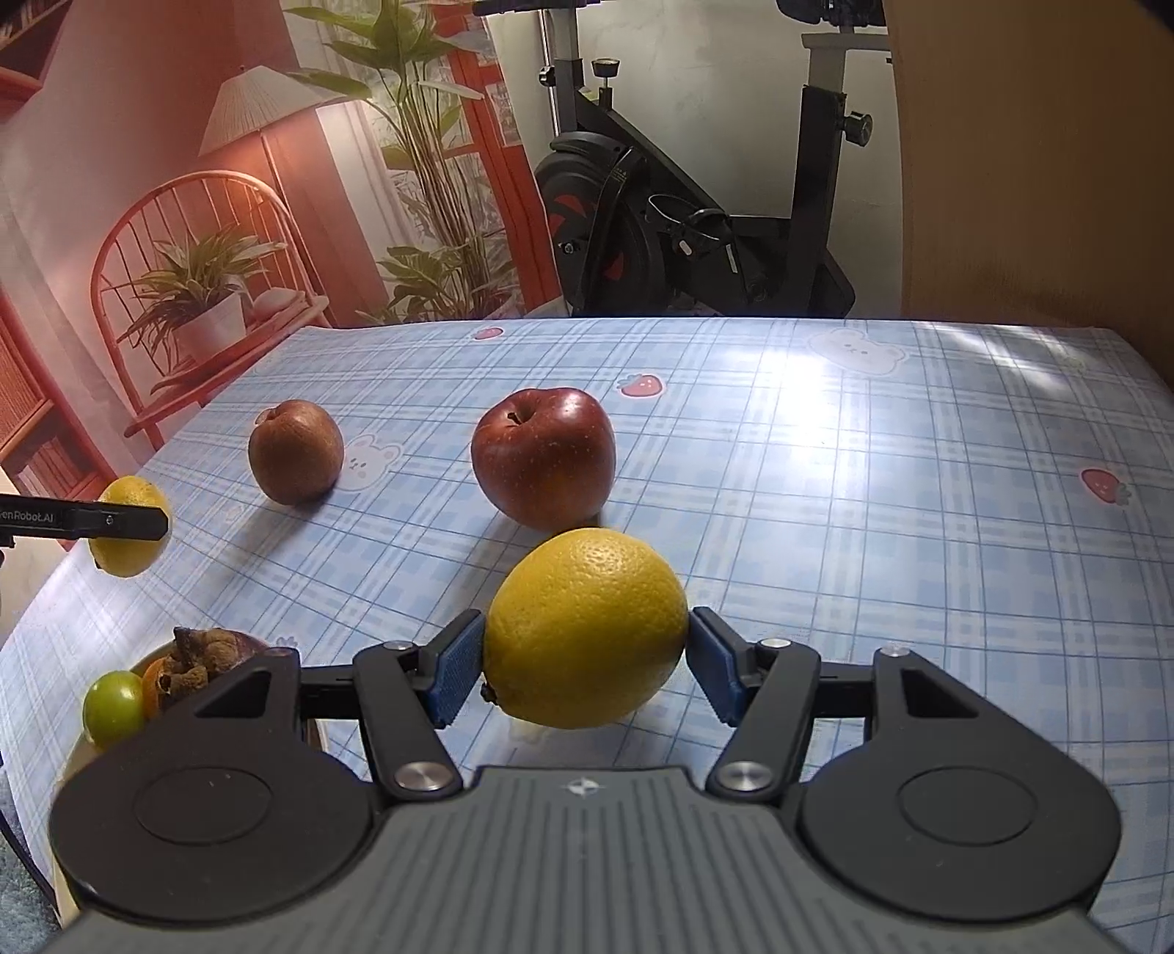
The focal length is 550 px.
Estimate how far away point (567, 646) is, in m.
0.115
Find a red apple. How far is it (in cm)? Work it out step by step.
Position in the image: (544, 456)
Opposite edges: (471, 461), (615, 461)
Apparent size = 615 − 471 = 144 px
Actual size ≈ 6.4 cm
Distance = focal length × actual size / apparent size = 550 × 6.4 / 144 = 24.4 cm
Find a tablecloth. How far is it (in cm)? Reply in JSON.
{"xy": [844, 478], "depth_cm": 24.1}
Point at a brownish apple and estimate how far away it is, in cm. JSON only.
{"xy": [296, 452], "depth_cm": 30.7}
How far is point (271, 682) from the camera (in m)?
0.074
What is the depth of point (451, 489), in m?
0.307
